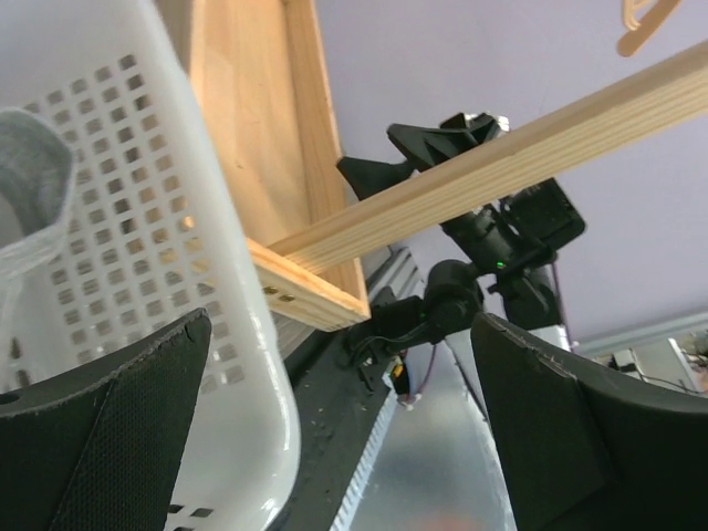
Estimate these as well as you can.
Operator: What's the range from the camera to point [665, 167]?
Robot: 69.4 centimetres
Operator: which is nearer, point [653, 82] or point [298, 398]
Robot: point [653, 82]
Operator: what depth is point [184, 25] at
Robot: 34.2 centimetres
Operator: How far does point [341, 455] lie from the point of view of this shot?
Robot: 40.2 centimetres
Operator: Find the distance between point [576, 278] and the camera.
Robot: 78.3 centimetres
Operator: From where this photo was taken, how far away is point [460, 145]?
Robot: 39.5 centimetres
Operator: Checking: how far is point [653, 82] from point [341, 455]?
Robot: 36.8 centimetres
